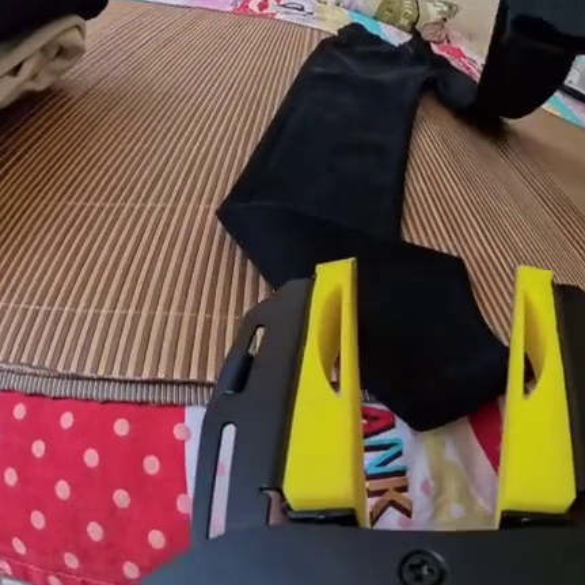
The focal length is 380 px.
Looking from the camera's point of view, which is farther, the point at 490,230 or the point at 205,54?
the point at 205,54

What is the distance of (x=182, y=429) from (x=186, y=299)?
0.098 m

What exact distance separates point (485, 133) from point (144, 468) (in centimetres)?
76.6

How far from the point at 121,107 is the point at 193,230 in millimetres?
268

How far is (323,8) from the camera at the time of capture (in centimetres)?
120.8

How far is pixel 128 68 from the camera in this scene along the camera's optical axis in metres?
0.560

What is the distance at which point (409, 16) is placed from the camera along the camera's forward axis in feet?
4.304

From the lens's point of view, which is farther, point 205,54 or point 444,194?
point 205,54

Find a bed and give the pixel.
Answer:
(95, 205)

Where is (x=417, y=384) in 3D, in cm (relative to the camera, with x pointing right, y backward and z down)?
(8.3, -25.3, 6.5)

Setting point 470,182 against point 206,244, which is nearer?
point 206,244

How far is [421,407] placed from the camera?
242mm

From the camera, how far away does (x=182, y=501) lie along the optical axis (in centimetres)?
20.4

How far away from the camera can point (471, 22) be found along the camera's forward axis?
1.522 meters

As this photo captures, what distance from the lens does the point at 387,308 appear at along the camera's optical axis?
299 mm

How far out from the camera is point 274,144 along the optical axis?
457mm

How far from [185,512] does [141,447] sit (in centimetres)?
4.4

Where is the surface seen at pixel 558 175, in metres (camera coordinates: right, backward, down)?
(0.509, -0.606, -0.237)
